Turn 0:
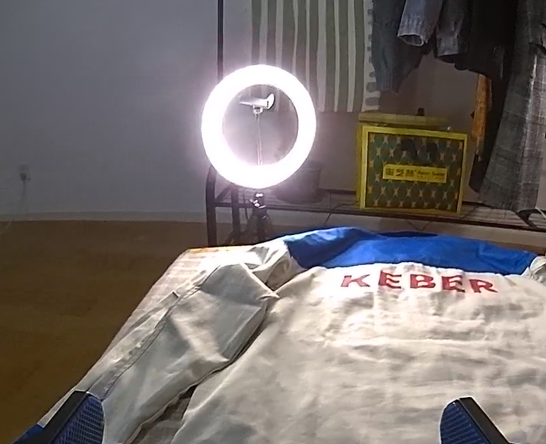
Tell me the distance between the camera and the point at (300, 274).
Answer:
The camera is 0.69 meters from the point at (300, 274).
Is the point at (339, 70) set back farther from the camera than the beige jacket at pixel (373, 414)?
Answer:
yes
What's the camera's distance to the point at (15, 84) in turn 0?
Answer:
That's 1.90 meters.
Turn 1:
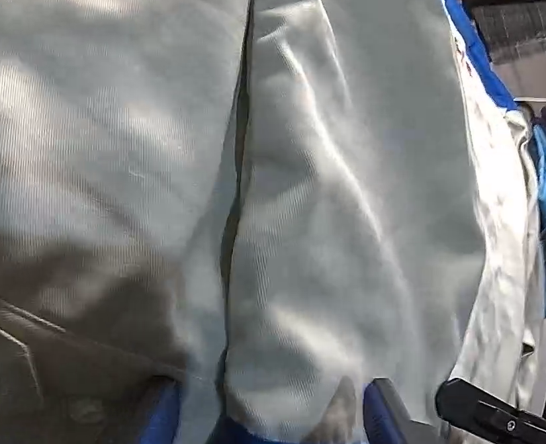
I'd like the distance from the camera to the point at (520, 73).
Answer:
Maybe 1.50 meters.
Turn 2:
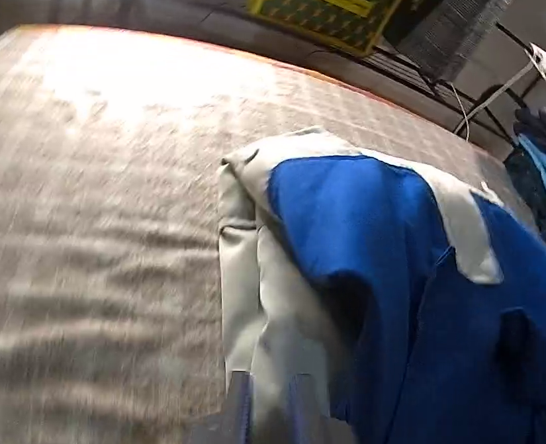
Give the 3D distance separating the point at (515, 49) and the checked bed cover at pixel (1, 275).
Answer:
About 1.83 meters.
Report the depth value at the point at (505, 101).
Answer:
I'd estimate 1.40 meters.
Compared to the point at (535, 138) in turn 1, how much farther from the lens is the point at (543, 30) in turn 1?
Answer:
Roughly 0.13 meters.
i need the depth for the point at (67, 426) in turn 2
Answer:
I'd estimate 0.18 meters.
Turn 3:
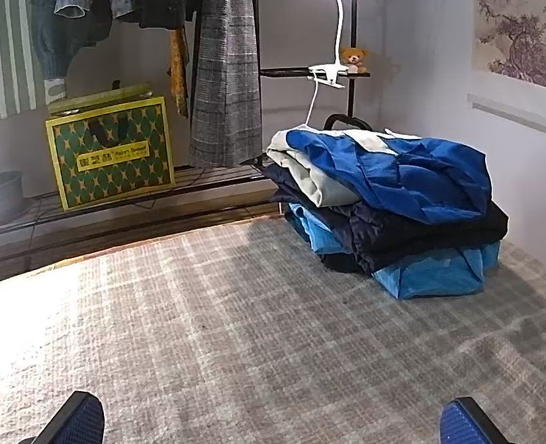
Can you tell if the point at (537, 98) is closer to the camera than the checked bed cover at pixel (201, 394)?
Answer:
no
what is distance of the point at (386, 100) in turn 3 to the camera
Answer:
Close to 1.85 meters.
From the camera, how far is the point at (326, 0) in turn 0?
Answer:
1.18 meters, roughly.
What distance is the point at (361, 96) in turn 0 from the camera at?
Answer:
That's 1.28 meters.
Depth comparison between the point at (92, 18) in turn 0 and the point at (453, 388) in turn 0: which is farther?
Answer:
It's the point at (92, 18) in turn 0.
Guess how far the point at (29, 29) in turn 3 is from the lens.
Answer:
Estimated at 0.90 meters.
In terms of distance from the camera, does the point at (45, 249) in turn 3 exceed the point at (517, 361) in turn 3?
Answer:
yes
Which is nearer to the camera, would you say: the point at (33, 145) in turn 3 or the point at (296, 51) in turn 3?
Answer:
Closer: the point at (33, 145) in turn 3
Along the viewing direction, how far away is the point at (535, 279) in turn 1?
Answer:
It's 0.51 meters away.
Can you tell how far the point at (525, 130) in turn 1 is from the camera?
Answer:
It's roughly 0.56 meters from the lens.
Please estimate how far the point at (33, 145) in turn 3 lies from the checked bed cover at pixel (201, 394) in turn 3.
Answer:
The distance is about 1.10 meters.
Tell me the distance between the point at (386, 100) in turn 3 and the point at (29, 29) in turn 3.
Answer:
That's roughly 1.52 meters.
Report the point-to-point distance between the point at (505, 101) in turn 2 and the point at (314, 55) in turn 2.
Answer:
Looks like 0.84 meters.
